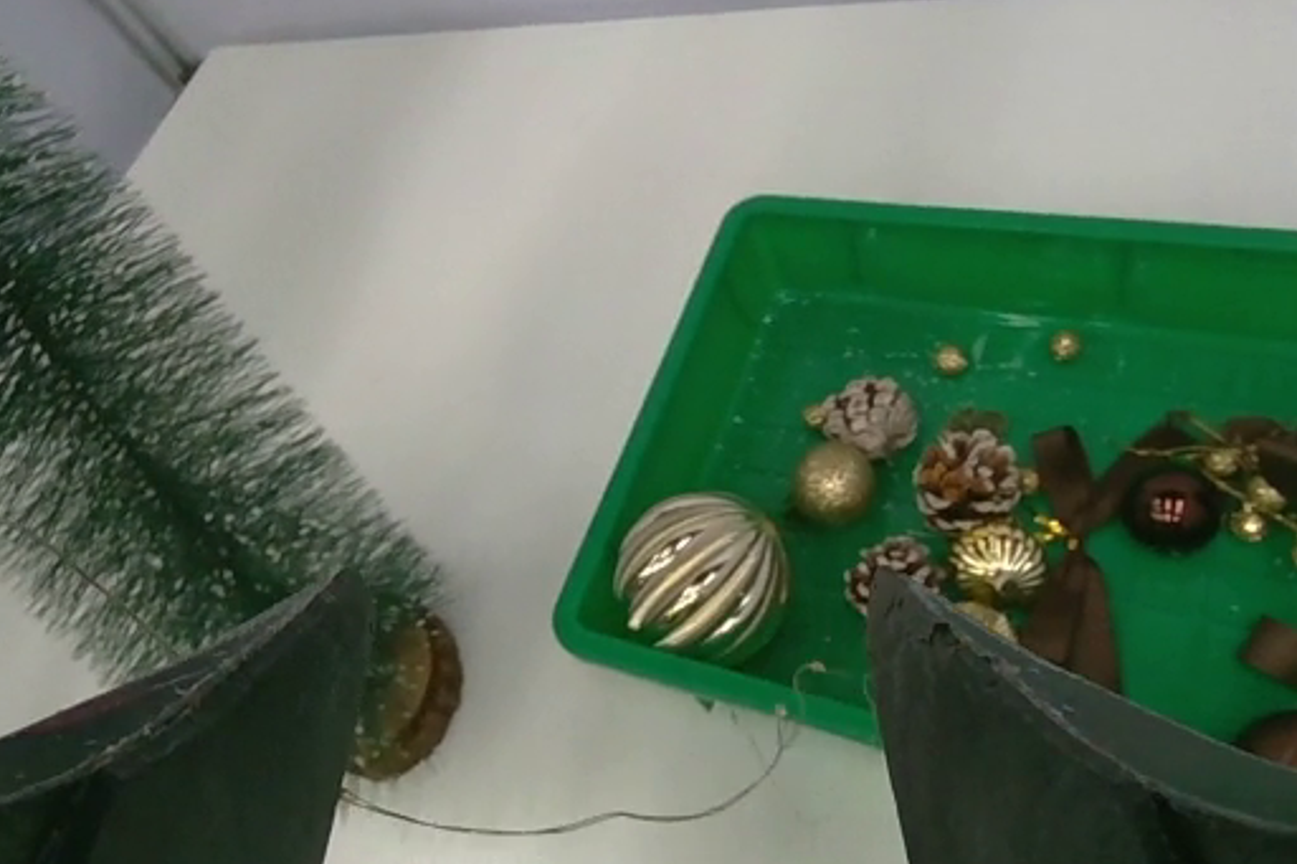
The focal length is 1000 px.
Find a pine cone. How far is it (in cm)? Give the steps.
Pixel: (966, 477)
Edges: (917, 493), (1013, 460)
Size in the image = √((1013 - 917)² + (493 - 460)²) = 102 px
Actual size ≈ 4.1 cm
Depth = focal length · actual size / size in the image = 1000 · 4.1 / 102 = 40.2 cm
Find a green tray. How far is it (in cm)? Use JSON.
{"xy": [1219, 323], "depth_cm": 43.5}
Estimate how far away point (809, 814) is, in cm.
40.5
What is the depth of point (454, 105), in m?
0.728
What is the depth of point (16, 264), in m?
0.290
